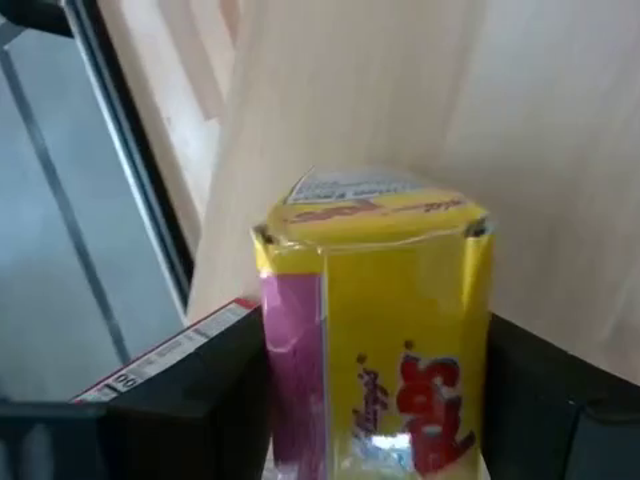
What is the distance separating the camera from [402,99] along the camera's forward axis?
0.181 meters

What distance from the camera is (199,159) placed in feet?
1.340

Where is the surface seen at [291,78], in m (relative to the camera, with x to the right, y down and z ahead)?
(-0.013, -0.075, 0.199)

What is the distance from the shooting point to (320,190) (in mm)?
100

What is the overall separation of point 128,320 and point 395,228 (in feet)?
6.127

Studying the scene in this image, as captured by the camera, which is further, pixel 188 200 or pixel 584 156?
pixel 188 200

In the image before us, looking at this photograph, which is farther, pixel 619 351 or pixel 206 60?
pixel 206 60

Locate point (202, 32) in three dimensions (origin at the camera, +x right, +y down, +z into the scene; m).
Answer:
(-0.103, -0.181, 0.379)

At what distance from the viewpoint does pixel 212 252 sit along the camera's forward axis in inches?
9.45

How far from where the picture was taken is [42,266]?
1.872 m

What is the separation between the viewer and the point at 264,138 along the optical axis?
21.2 centimetres

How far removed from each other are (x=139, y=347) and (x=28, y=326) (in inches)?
26.14

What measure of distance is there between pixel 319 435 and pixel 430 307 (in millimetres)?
30

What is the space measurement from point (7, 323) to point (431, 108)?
8.081 feet

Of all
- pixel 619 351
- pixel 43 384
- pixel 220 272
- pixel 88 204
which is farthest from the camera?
pixel 43 384

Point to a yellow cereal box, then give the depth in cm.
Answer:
[374,332], 7.2 cm

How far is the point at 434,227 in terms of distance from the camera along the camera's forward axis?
0.231ft

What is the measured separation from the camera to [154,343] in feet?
5.616
